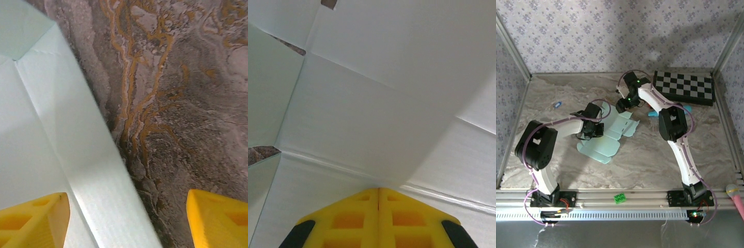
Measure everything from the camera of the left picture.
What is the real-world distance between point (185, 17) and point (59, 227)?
110 mm

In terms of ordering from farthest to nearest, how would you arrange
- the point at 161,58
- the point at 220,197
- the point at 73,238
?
the point at 73,238
the point at 161,58
the point at 220,197

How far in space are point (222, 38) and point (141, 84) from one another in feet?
0.143

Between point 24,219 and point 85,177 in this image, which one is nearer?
point 24,219

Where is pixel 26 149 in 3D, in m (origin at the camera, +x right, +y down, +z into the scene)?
(-0.061, 0.016, 0.127)

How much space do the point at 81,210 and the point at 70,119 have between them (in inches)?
2.19

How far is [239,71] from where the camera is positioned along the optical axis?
93mm

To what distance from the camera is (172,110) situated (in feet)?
0.339

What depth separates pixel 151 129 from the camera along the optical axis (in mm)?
107

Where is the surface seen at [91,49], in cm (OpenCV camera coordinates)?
(-1.8, -4.1, 11.1)

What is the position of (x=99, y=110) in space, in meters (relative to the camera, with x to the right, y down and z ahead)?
(-0.014, -0.007, 0.112)

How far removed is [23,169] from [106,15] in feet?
0.346

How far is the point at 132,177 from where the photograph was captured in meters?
0.113

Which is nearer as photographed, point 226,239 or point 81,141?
point 226,239

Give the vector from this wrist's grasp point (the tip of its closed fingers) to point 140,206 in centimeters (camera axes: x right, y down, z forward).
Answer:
(0.7, 1.0, 1.9)

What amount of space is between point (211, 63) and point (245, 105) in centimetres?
2.6

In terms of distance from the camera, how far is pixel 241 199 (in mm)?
99

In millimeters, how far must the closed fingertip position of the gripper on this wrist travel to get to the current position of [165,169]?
27

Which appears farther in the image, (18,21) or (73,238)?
(73,238)

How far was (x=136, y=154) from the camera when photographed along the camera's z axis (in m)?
0.111

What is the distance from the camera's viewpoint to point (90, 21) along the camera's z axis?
0.109 metres

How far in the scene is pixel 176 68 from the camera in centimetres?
10.0

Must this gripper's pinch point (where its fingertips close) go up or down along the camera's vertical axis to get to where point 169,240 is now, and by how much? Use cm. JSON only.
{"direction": "down", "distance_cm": 3.0}

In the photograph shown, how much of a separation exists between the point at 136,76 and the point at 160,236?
0.294 ft

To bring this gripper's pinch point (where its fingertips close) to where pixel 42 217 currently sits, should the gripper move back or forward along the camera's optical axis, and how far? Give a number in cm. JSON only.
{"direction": "back", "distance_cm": 2.5}

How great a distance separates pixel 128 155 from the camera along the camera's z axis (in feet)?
0.368

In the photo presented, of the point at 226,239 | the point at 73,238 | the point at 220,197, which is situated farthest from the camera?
the point at 73,238
